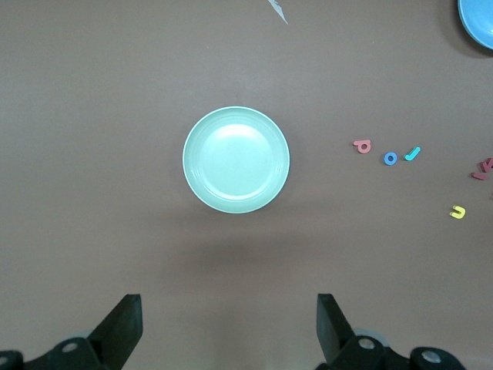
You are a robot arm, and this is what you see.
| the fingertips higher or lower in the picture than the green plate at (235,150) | Lower. |
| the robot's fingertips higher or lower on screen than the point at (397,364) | Higher. |
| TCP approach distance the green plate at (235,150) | 16.3 inches. |
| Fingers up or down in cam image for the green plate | Up. |
